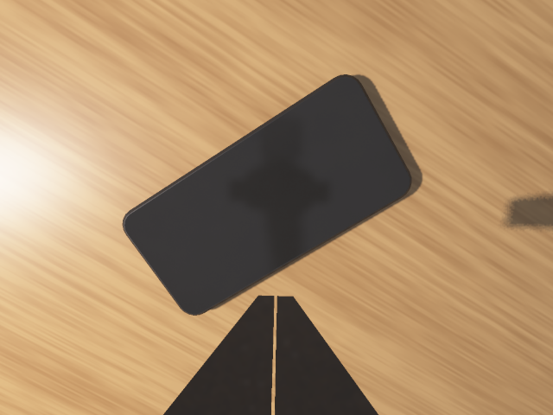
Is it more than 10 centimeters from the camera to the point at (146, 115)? Yes
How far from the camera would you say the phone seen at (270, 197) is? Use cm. 17.9
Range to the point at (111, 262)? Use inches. 7.7
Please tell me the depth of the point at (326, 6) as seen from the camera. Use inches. 6.6
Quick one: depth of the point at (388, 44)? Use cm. 17.0
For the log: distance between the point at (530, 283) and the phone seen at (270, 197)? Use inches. 6.4
